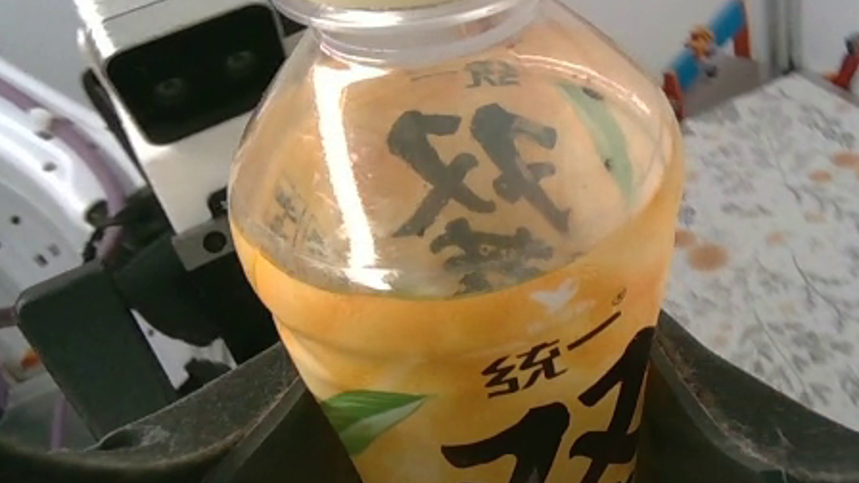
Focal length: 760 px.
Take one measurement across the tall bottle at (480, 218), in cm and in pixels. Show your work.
Actual size ~ 5.2 cm
Edge pixels: (231, 196), (673, 235)
Apparent size = sqrt((673 - 231)**2 + (235 - 196)**2) = 444 px
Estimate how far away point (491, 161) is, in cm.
7.8
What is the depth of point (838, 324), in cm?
62.8
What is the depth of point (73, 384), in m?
0.177
